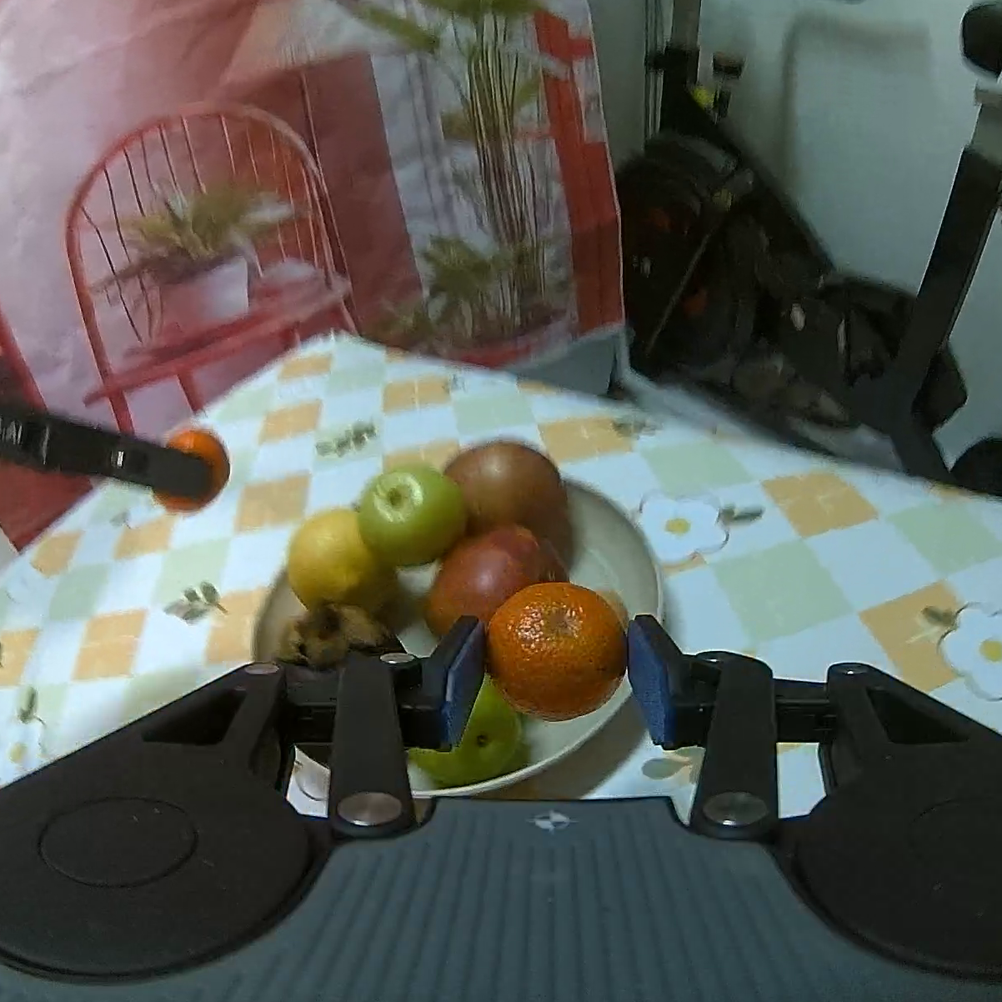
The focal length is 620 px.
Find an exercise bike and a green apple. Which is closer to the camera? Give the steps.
Exercise bike: pixel (738, 305), depth ~ 103.5 cm
Green apple: pixel (410, 512), depth ~ 25.0 cm
Depths: 25.0 < 103.5
Answer: green apple
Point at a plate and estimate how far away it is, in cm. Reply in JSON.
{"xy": [613, 558], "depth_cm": 29.6}
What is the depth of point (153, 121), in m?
0.612
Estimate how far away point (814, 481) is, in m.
0.342
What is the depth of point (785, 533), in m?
0.311
